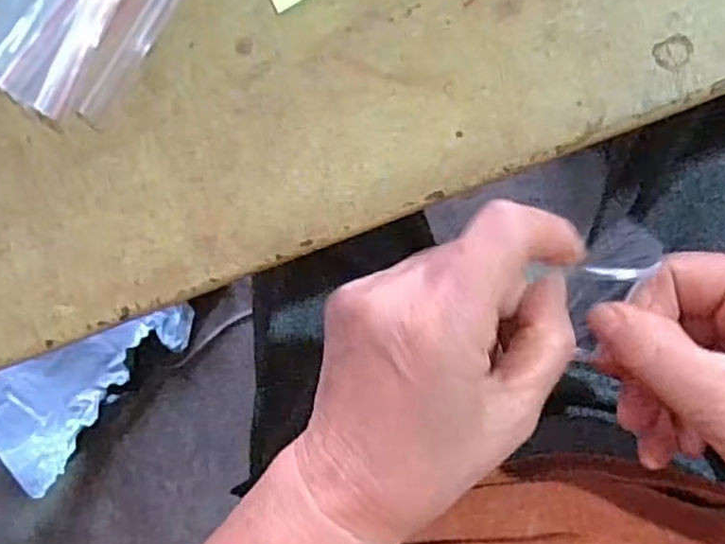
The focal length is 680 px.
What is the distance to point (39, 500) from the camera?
1046 mm

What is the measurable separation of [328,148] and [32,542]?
106.4cm

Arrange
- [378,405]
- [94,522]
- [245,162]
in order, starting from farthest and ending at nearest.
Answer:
[94,522], [245,162], [378,405]

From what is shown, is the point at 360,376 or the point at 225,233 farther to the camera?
the point at 225,233

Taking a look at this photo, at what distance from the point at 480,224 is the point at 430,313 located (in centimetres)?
3.3

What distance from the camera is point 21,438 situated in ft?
3.364

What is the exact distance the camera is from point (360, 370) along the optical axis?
227 millimetres

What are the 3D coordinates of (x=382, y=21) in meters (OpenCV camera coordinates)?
(0.007, -0.091, 0.244)

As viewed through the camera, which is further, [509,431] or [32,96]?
[32,96]

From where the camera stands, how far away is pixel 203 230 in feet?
0.843

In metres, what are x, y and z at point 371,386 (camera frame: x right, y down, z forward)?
(0.003, 0.038, 0.224)

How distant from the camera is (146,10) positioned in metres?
0.256

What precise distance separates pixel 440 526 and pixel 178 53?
22.7 cm

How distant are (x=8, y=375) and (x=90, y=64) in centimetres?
93.3

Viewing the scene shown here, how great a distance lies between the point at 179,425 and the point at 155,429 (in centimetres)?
3.5

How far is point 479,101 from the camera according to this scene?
0.786 ft

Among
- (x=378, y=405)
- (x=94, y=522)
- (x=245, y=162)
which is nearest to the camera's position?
(x=378, y=405)

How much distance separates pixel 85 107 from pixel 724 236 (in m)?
0.373

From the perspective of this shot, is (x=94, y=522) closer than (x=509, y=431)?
No

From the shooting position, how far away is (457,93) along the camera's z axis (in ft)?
0.790

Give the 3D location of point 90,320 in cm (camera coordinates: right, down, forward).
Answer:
(-10.6, 1.9, 26.5)

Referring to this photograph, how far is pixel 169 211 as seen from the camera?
25.9cm

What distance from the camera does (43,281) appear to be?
0.267m
